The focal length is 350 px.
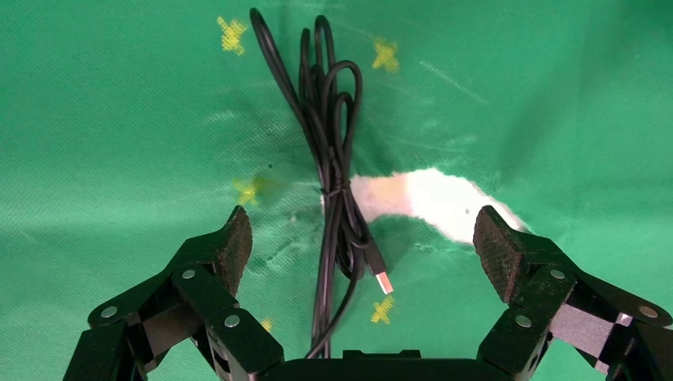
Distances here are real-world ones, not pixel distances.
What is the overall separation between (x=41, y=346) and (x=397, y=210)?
18.6 centimetres

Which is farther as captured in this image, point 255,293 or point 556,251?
point 255,293

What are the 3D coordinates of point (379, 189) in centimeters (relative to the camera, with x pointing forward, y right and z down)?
(16.6, 2.0, -0.2)

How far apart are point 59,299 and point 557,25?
10.59 inches

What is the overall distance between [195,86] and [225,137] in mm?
26

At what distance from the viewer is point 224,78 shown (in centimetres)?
15.3

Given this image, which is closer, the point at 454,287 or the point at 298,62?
the point at 298,62

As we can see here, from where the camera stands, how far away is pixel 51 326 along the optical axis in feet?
0.545

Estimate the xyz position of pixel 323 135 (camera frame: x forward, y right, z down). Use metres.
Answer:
(0.153, -0.007, -0.026)

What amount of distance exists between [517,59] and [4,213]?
0.245 m

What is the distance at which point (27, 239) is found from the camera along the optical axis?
0.158 metres

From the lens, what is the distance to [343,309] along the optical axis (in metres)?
0.172

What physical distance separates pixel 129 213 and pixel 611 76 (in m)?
0.239

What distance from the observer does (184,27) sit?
0.148 metres

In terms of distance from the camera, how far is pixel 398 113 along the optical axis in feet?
0.527

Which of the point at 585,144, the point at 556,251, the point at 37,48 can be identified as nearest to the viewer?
the point at 556,251

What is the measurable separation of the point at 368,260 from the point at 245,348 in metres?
0.100

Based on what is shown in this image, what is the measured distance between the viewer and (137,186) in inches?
6.21

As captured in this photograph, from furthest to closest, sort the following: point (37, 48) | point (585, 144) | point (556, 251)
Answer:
point (585, 144), point (37, 48), point (556, 251)

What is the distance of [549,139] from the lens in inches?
6.65

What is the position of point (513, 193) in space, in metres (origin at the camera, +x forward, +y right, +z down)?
(0.172, 0.087, -0.001)

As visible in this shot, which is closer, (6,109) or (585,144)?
(6,109)

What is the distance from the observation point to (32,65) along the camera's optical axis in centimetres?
14.5
